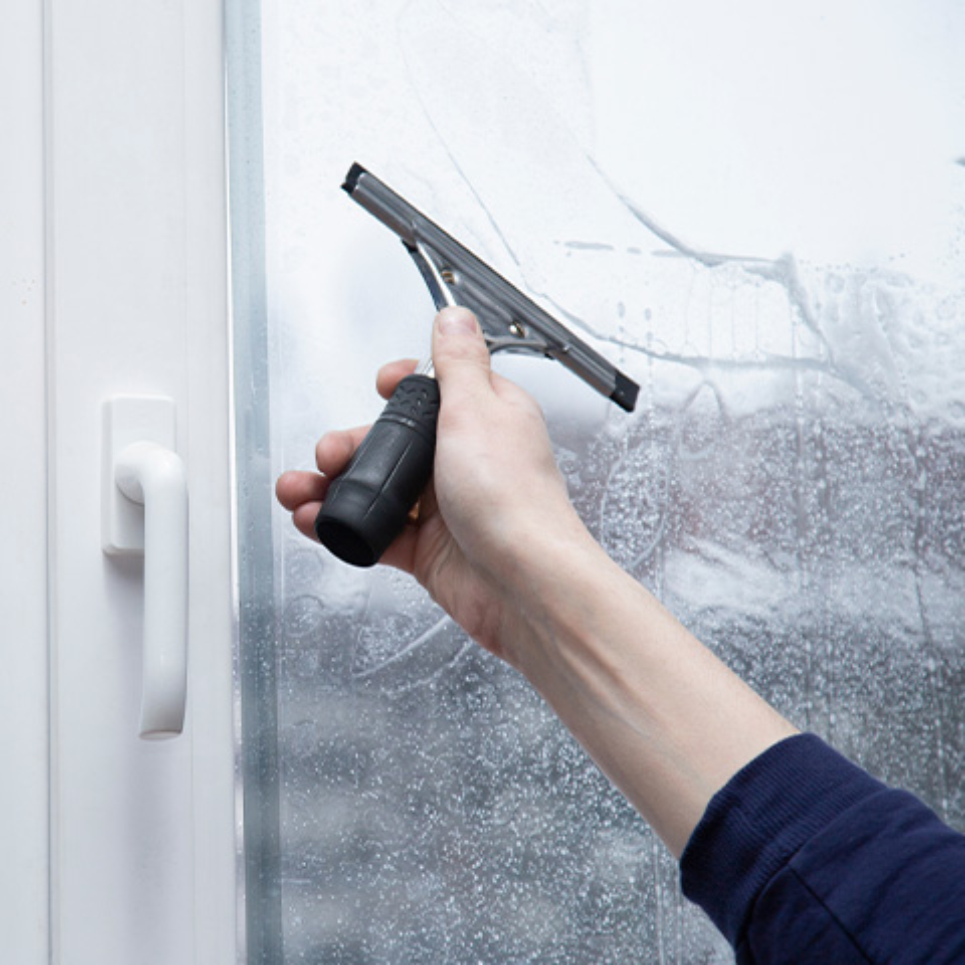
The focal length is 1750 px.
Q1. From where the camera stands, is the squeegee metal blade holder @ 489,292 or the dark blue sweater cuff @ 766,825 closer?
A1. dark blue sweater cuff

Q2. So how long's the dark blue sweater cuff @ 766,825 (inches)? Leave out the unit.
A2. 3.3

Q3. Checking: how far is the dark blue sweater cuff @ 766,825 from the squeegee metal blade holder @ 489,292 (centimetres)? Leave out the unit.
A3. 29.8

